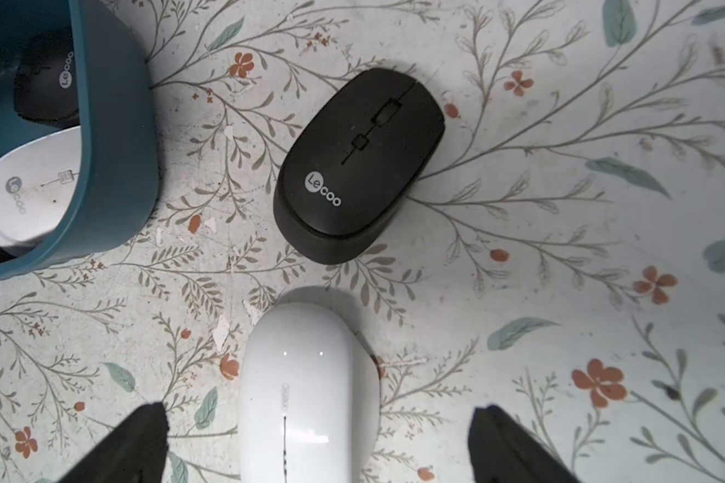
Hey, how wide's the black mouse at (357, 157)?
about 5.7 centimetres
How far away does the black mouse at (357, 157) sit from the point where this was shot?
about 17.1 centimetres
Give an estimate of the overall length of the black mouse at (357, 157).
about 9.8 centimetres
